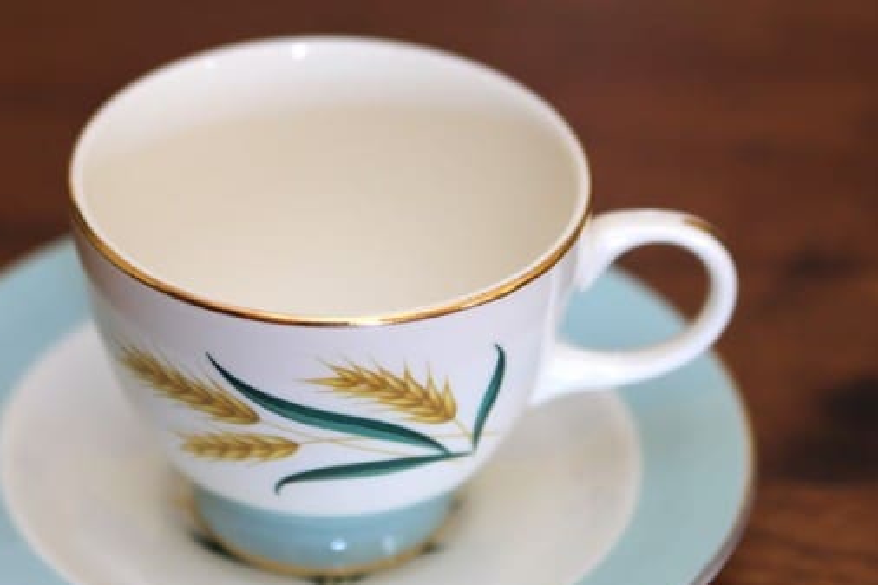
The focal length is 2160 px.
From the viewpoint of this photo, the spot at <49, 431> is 16 inches away.
The spot at <615, 153> has a depth from the camera of 20 inches.
The camera sees the cup rim at pixel <334, 322> at a depth of 13 inches.
Looking at the spot at <805, 420> and the spot at <150, 292>, what sits nearer the lens is the spot at <150, 292>.
The direct distance between the spot at <805, 420> and the cup rim at pixel <334, 322> works out to 5 inches.
The vector from the spot at <49, 431> to the spot at <615, 153> has a length of 6 inches.
